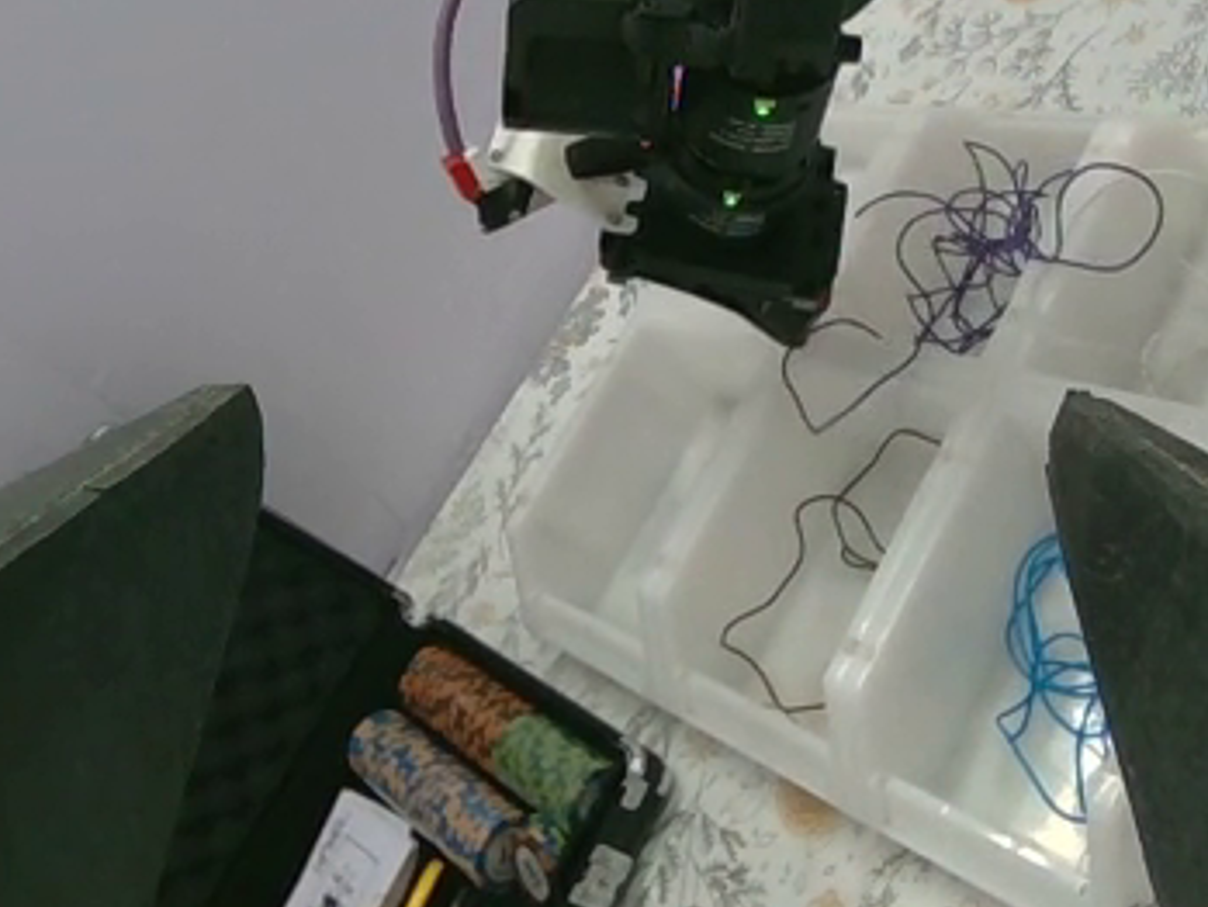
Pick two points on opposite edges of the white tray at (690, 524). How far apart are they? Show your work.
True size: about 34.7 cm
Edges: (800, 784), (1086, 120)
Size in pixels = sqrt((1086 - 800)^2 + (784 - 120)^2) = 723 px
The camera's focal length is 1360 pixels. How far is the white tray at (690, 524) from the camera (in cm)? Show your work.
Distance = focal length * true size / size in pixels = 1360 * 34.7 / 723 = 65.3 cm
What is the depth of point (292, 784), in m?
0.763
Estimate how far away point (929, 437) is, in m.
0.647
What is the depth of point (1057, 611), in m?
0.566
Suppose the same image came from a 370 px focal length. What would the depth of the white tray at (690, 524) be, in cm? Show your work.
Distance = focal length * true size / size in pixels = 370 * 34.7 / 723 = 17.8 cm
